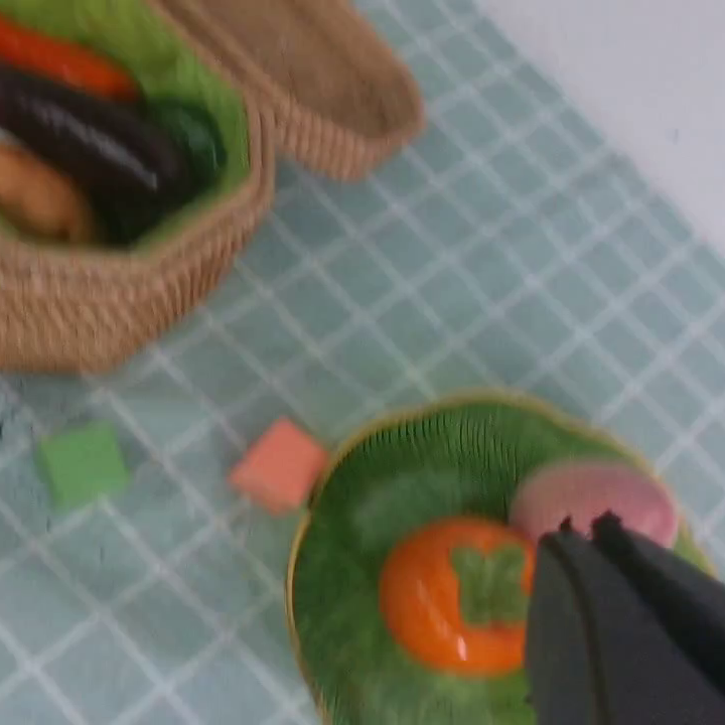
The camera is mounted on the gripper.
- If you subtract the horizontal image position of the persimmon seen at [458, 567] from that of the small orange cube seen at [275, 474], measured from the left edge, is the result positive?
= no
- Horizontally speaking, is the small orange cube seen at [275, 474] between the persimmon and the left edge of the image?
= yes
